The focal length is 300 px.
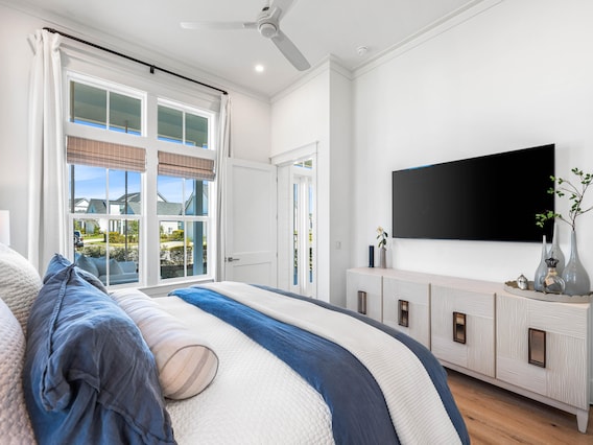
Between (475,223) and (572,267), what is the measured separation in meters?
0.72

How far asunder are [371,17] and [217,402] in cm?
317

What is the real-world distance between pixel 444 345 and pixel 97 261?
11.0ft

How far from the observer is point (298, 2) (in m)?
2.54

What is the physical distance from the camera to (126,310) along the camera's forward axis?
3.89 ft

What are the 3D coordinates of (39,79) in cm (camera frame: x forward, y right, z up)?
(263, -224, 124)

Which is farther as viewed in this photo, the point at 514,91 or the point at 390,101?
the point at 390,101

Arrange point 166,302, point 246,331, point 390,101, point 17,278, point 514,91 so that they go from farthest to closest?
point 390,101 > point 514,91 > point 166,302 > point 246,331 > point 17,278

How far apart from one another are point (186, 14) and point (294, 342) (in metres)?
3.02

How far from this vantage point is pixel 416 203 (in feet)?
9.61

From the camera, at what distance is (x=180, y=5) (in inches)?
103

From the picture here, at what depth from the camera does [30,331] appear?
0.76m

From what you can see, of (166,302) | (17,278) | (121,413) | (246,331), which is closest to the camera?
(121,413)

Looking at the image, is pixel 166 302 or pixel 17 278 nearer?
pixel 17 278

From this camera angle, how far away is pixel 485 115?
8.32 ft

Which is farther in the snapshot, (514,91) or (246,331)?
(514,91)

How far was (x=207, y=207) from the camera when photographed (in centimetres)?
384

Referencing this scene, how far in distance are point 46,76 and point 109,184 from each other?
1048 mm

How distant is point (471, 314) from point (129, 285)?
3.28 metres

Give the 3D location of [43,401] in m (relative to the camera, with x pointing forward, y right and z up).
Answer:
(0.54, -0.46, -0.32)

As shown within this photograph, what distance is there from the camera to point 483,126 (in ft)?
8.36

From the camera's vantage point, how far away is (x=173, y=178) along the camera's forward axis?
3588 millimetres

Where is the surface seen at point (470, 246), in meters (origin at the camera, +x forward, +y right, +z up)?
(2.60, 1.53, -0.21)
